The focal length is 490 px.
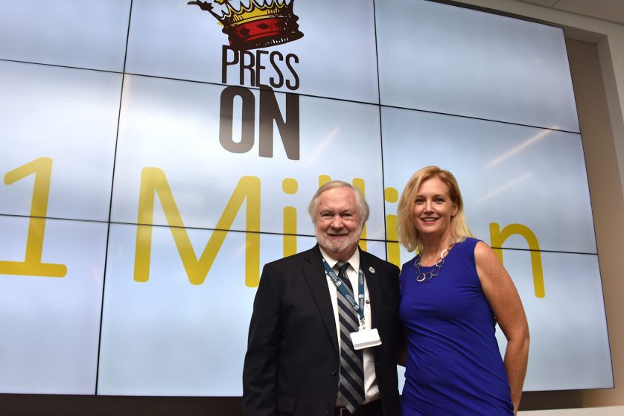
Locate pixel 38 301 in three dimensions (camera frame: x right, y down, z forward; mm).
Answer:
(-1333, 457, 2382)

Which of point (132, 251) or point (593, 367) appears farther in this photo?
point (593, 367)

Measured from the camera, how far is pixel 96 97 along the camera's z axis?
8.80 feet

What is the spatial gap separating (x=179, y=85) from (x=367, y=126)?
1.14 metres

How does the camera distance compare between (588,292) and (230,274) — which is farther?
(588,292)

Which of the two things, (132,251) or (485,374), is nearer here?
(485,374)

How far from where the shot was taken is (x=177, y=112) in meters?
2.77

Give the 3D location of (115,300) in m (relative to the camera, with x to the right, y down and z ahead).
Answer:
(-0.99, 0.46, 2.47)

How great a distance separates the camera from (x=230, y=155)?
280 cm

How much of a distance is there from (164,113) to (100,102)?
34cm

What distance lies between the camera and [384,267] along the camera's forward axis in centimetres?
189

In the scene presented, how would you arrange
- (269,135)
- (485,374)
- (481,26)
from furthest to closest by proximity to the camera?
1. (481,26)
2. (269,135)
3. (485,374)

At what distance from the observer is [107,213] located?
255 centimetres

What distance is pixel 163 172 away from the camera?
8.77 feet

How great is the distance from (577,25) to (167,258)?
11.8ft

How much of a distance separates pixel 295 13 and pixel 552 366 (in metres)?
2.71

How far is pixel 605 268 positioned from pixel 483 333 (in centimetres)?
249

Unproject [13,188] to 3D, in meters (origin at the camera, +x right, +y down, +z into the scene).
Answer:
(-1.50, -0.10, 2.46)

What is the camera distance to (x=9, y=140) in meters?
2.51

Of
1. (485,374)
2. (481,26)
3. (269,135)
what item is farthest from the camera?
(481,26)

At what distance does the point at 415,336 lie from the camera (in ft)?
5.57

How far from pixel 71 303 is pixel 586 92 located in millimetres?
3933

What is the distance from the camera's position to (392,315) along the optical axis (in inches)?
69.3
